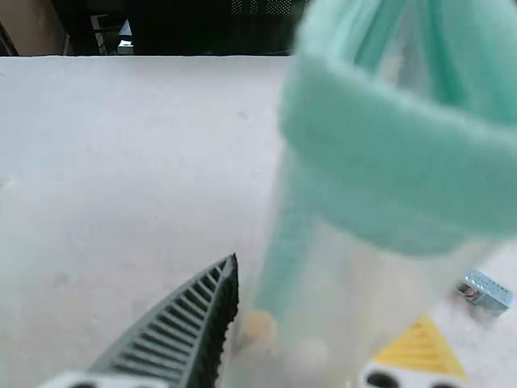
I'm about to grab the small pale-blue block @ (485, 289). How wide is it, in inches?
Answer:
0.9 inches
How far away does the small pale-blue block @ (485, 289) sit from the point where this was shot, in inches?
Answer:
It's roughly 9.9 inches from the lens.
